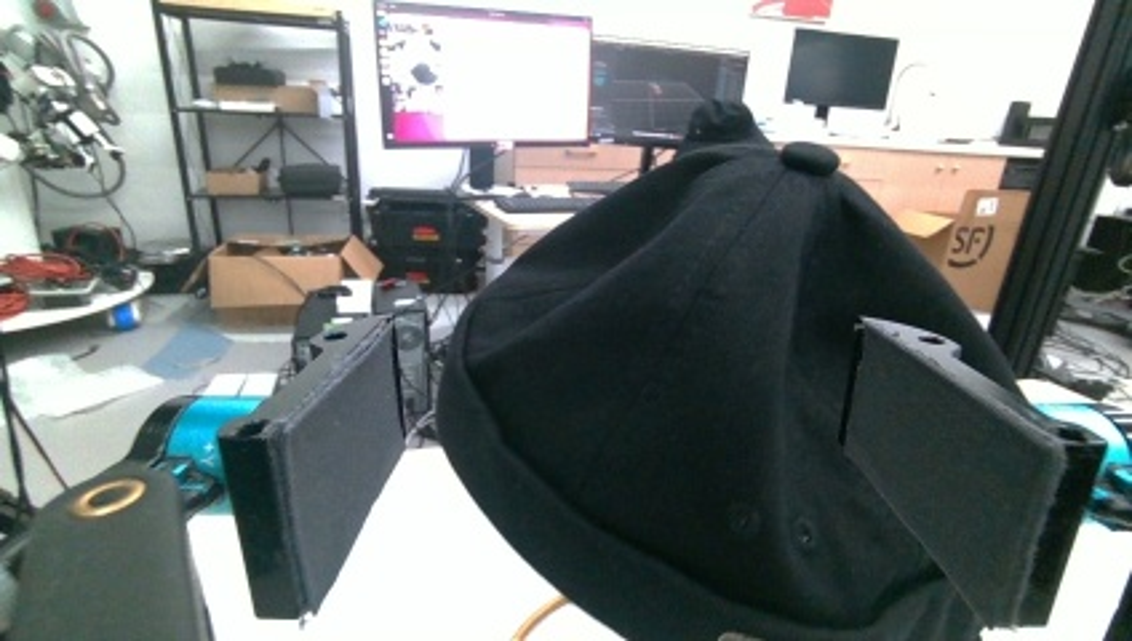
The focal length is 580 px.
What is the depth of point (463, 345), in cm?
18.4
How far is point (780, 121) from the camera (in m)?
3.011
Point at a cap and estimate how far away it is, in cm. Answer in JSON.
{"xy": [708, 361], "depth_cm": 13.9}
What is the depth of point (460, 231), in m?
2.753
